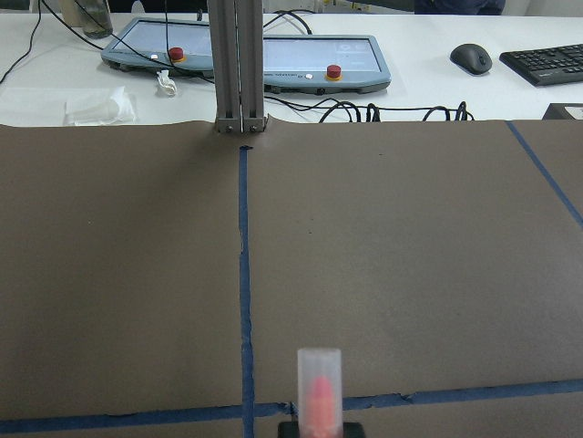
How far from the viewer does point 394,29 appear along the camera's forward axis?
1.131m

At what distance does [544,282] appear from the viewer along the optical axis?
0.440 metres

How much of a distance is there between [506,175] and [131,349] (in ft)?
1.620

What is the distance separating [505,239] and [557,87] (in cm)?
67.3

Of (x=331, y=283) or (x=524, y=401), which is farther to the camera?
(x=331, y=283)

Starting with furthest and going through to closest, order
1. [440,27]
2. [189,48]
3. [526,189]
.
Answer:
[440,27], [189,48], [526,189]

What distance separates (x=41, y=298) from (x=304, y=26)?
937mm

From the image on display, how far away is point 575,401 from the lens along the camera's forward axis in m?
0.354

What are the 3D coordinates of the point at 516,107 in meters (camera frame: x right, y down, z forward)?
(0.467, -0.238, 0.881)

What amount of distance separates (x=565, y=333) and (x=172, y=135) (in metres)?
0.516

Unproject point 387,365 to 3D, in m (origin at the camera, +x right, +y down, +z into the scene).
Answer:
(0.084, 0.126, 0.370)

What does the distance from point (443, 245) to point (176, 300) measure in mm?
290

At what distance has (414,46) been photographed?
106.0 cm

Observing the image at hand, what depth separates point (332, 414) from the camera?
0.494 ft

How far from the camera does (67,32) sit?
1.038m

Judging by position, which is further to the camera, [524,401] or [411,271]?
[411,271]

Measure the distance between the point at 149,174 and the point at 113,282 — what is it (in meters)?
0.163

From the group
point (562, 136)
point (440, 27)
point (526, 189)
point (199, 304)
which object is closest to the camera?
point (199, 304)

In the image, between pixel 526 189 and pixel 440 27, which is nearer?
pixel 526 189

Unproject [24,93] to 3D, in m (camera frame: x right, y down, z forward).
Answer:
(-0.532, -0.254, 0.838)

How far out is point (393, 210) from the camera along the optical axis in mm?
505

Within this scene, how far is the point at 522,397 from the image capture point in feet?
1.167

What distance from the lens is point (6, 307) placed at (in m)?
0.393
